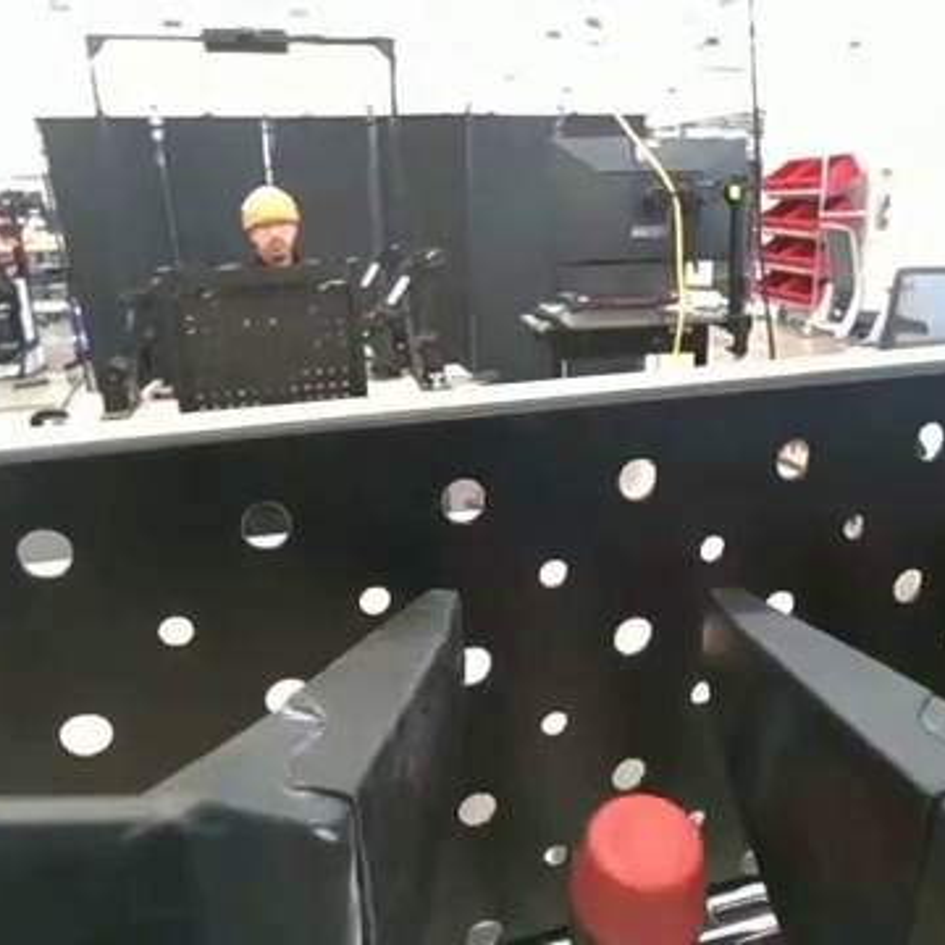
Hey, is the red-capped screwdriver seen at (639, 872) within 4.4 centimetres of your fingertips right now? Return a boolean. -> True
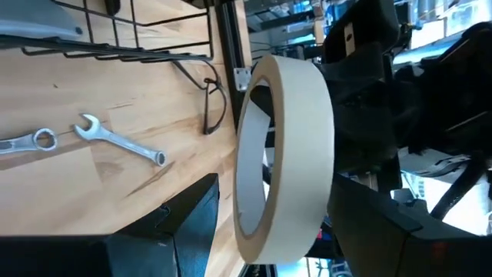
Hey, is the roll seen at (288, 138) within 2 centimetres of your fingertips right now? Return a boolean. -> False
